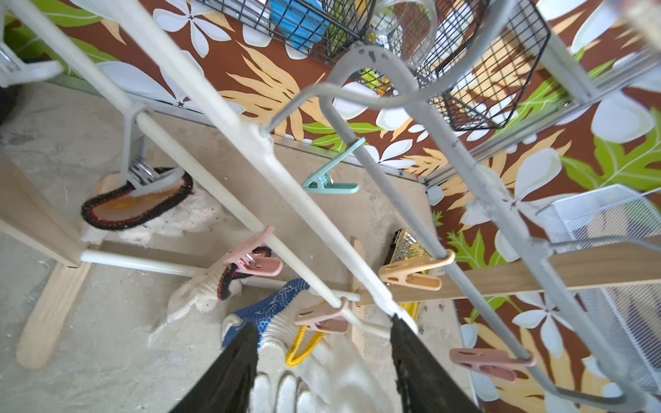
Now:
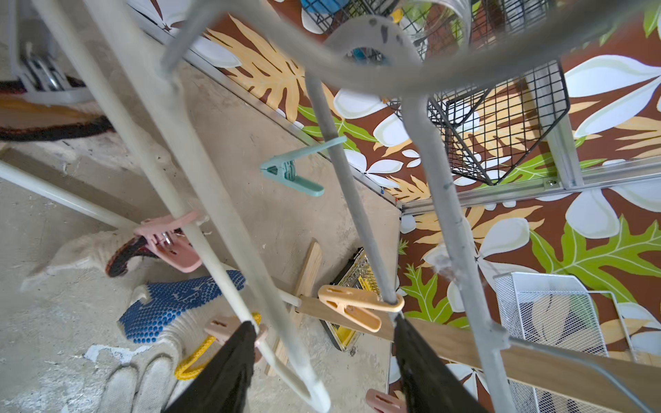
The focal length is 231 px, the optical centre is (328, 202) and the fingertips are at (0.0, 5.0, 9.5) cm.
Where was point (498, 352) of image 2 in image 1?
[546, 261]
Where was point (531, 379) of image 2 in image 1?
[592, 281]
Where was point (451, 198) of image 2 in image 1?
[461, 151]
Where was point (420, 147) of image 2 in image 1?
[422, 121]
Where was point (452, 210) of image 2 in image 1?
[465, 161]
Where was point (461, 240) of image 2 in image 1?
[481, 181]
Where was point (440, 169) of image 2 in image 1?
[444, 132]
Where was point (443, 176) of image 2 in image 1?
[448, 136]
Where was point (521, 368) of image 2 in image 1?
[579, 274]
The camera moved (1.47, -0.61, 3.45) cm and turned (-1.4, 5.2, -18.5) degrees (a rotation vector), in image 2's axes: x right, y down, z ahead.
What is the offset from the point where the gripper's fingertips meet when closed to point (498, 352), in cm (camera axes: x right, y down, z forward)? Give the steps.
Match in image 1: (546, 261)
Lens distortion: small, but non-square pixels can throw off triangulation
Estimated depth ~ 12.4 cm
Right of the camera ~ 9.2 cm
Down from the camera ~ 7.5 cm
From the fingertips = (right, down, depth) - fingertips = (9.2, 7.5, 12.4) - (0.0, 5.0, 9.5) = (9.2, 2.5, 2.9) cm
Is that point where the fingertips would close? no
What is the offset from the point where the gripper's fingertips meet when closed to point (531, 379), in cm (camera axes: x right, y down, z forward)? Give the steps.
Match in image 1: (592, 281)
Lens distortion: small, but non-square pixels can throw off triangulation
Estimated depth ~ 16.4 cm
Right of the camera ~ 14.5 cm
Down from the camera ~ 11.8 cm
From the fingertips = (right, down, depth) - fingertips = (14.5, 11.8, 16.4) - (0.0, 5.0, 9.5) = (14.5, 6.8, 6.9) cm
Is that point where the fingertips would close? no
